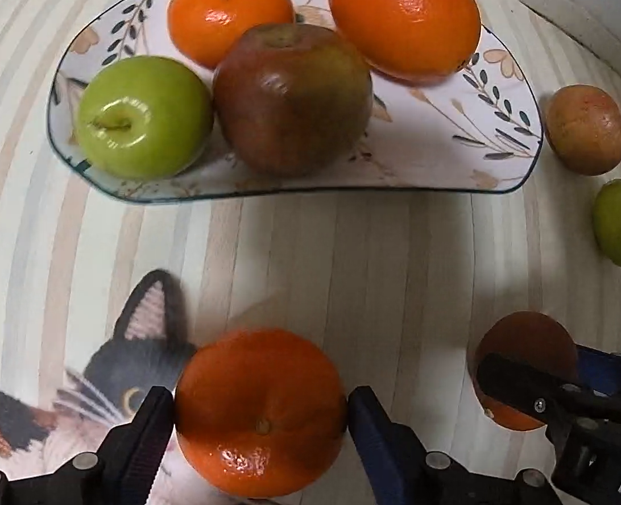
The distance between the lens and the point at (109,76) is 3.9 in.
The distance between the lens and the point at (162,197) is 5.0 in.
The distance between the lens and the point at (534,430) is 6.5 in.
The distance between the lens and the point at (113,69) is 3.9 in.
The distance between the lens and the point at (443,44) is 5.2 in.
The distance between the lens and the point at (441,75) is 6.0 in.
